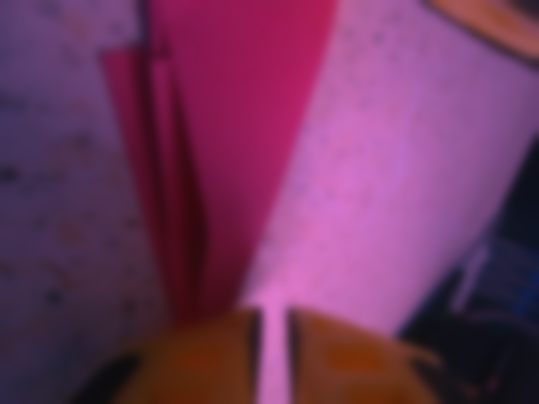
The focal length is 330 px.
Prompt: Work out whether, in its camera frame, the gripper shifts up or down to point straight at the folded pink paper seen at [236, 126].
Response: up

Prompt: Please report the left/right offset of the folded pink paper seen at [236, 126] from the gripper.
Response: left by 0.8 cm

